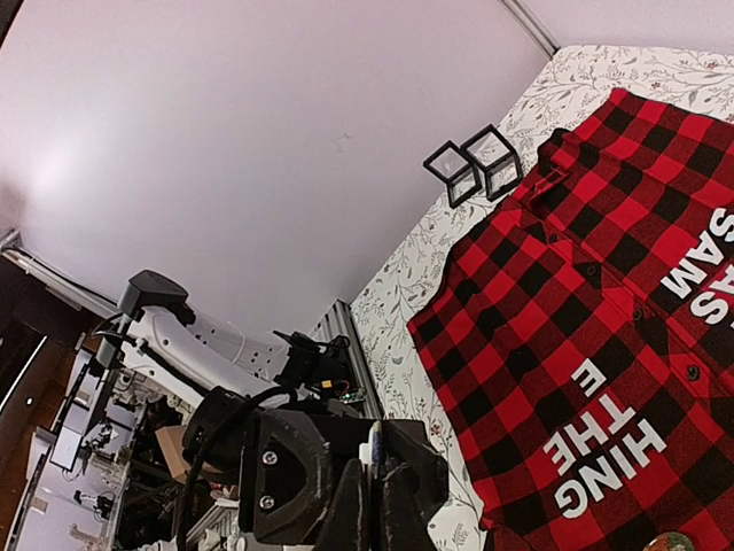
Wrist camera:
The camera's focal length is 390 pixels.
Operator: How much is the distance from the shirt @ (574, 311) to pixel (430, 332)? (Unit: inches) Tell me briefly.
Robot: The straight-line distance between the shirt @ (574, 311) and pixel (430, 332) is 9 inches.
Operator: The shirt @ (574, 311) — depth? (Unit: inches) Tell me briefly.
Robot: Along the camera's viewing axis, the shirt @ (574, 311) is 15 inches out.
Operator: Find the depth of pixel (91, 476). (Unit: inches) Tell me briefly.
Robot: The depth of pixel (91, 476) is 97 inches.
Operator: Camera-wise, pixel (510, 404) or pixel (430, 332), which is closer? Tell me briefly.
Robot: For pixel (510, 404) versus pixel (430, 332), closer to the camera is pixel (510, 404).
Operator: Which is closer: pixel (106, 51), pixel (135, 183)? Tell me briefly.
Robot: Of pixel (135, 183) and pixel (106, 51), the one nearer the lens is pixel (106, 51).
